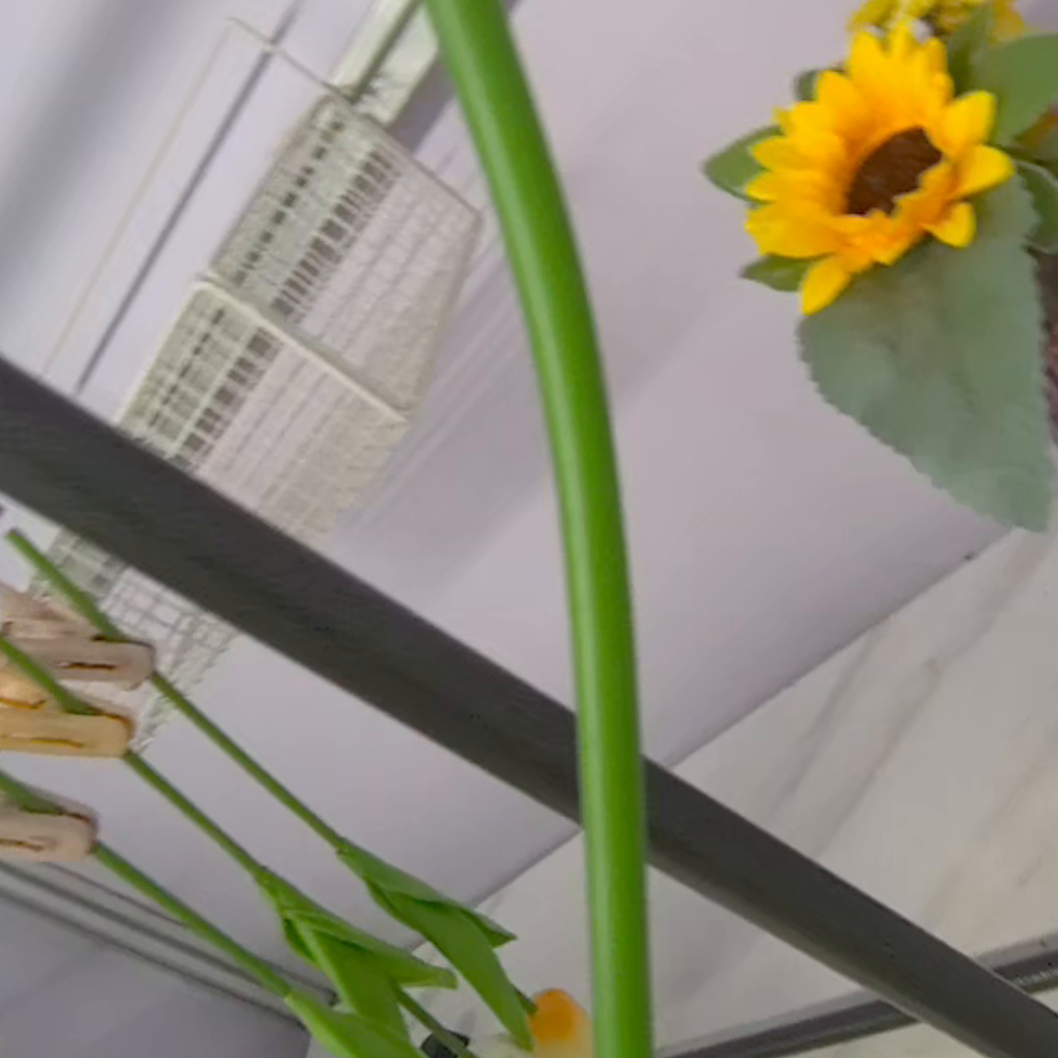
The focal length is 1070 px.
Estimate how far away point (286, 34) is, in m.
0.465
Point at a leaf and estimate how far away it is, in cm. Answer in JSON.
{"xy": [923, 356], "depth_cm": 29.1}
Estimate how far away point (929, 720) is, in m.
0.566
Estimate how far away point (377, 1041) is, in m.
0.426
